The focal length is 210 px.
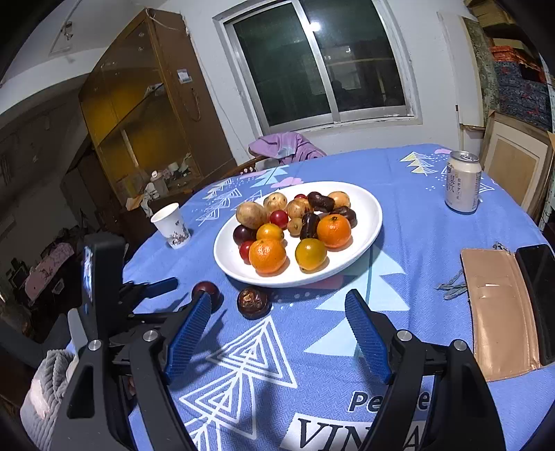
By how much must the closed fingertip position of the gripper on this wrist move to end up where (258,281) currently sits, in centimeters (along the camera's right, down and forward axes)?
(-2.3, 1.1, 9.8)

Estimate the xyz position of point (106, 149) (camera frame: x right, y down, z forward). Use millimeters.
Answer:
(-1606, -820, 1380)

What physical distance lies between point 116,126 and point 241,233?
1.770m

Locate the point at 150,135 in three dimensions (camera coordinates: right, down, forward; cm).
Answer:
(-111.1, -87.4, 145.4)

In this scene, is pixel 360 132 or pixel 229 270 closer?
pixel 229 270

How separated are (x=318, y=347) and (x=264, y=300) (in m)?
0.082

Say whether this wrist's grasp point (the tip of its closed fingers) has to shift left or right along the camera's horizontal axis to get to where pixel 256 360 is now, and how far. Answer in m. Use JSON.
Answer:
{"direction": "left", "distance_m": 0.024}

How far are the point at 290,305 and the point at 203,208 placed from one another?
452mm

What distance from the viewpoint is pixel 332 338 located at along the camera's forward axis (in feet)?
0.610

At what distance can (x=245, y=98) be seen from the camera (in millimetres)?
1296

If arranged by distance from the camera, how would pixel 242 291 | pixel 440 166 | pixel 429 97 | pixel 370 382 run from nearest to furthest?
pixel 370 382 → pixel 242 291 → pixel 440 166 → pixel 429 97

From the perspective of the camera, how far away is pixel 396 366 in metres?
0.061

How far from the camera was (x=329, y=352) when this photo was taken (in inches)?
6.88

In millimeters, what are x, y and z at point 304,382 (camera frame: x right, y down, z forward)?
(23, 129, 157)

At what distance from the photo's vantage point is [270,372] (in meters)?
0.174

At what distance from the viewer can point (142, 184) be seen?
5.577ft

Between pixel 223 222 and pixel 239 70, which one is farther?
pixel 239 70

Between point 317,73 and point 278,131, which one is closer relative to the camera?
point 317,73

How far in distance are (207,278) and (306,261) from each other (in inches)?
6.66

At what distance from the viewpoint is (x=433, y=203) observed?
296mm

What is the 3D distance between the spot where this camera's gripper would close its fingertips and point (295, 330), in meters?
0.100

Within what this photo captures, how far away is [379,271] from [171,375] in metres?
0.236

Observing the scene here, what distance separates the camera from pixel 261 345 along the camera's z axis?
203 millimetres

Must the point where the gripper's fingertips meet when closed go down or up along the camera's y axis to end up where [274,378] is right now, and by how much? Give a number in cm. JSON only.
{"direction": "down", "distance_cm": 9.6}

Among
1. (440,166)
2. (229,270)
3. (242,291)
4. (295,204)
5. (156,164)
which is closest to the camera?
(242,291)

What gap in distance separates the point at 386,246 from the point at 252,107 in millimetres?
1507

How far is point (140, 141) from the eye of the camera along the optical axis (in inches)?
58.82
